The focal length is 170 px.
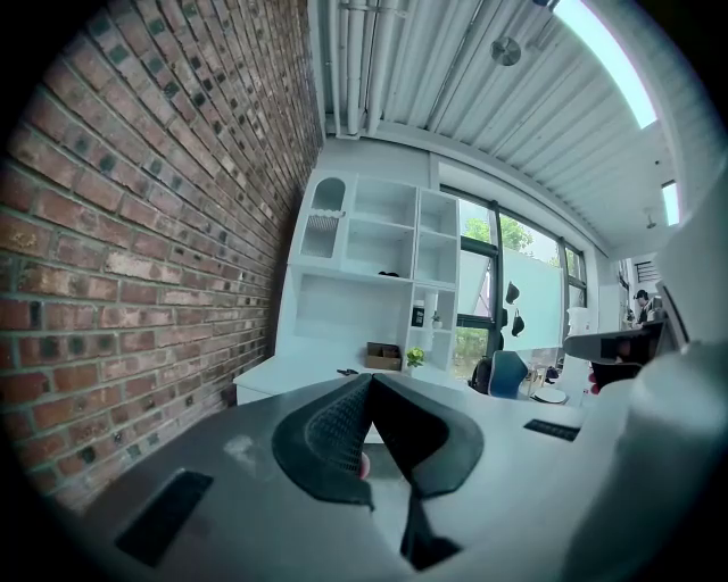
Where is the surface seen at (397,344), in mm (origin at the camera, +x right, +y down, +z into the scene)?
(188, 338, 1037)

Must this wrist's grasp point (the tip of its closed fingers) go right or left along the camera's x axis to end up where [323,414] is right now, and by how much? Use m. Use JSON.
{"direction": "left", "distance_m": 0.027}

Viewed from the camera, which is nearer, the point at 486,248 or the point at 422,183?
the point at 422,183

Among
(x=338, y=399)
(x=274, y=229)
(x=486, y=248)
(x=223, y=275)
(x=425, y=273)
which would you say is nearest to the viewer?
(x=338, y=399)

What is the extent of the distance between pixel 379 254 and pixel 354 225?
27.6 centimetres

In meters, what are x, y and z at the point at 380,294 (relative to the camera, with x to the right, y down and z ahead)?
(0.094, 0.029, 1.214)

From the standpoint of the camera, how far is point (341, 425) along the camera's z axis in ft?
0.24

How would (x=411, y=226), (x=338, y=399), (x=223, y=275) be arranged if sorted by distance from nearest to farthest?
(x=338, y=399), (x=223, y=275), (x=411, y=226)

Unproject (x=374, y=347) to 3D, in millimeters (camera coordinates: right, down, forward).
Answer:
(45, 338, 999)

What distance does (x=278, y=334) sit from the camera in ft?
2.75

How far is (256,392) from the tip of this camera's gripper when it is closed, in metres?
0.62

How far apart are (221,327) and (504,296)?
2.48m

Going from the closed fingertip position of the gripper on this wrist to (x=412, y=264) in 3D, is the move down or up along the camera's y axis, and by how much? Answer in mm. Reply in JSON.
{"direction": "up", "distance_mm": 202}

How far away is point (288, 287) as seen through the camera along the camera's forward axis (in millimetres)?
897

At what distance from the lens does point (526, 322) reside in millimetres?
1732

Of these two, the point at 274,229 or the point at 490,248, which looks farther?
the point at 490,248

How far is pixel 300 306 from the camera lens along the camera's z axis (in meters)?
1.15

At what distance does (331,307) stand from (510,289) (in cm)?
204.1

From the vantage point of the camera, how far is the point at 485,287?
5.856 feet

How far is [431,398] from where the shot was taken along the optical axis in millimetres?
74

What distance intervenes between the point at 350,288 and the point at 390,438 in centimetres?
112.6

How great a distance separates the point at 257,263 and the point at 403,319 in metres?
0.85

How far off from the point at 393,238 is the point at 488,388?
154.6 centimetres

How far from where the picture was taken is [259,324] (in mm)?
868

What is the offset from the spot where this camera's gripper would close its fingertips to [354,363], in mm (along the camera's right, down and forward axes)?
(-82, 359, 823)

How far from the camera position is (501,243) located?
5.550 ft
